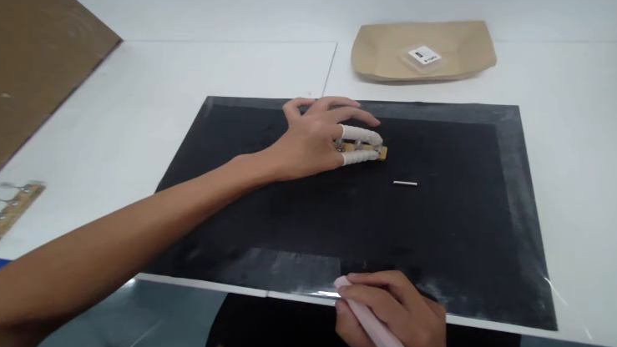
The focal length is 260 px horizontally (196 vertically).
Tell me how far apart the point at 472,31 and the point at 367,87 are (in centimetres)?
17.1

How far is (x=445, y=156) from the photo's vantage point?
11.86 inches

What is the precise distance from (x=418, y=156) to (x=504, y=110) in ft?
0.474

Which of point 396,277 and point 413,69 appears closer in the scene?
point 396,277

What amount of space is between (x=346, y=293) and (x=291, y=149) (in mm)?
175

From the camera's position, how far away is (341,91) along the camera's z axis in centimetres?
39.5

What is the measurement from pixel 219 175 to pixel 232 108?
199 millimetres

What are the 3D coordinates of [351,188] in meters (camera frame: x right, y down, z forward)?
(0.052, 0.024, 0.308)

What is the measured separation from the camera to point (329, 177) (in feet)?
1.047

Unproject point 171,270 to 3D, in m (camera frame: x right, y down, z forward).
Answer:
(-0.148, 0.140, 0.313)

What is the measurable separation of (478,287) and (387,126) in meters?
0.256

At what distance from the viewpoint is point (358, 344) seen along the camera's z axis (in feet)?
0.673

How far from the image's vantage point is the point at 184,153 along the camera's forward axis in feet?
1.257

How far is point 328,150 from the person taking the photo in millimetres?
258

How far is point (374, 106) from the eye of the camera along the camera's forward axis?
13.96 inches

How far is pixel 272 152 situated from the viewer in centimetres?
26.5

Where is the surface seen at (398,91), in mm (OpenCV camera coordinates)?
(133, -160, 372)

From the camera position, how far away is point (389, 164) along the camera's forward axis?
1.026 ft

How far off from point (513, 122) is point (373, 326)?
1.089 ft
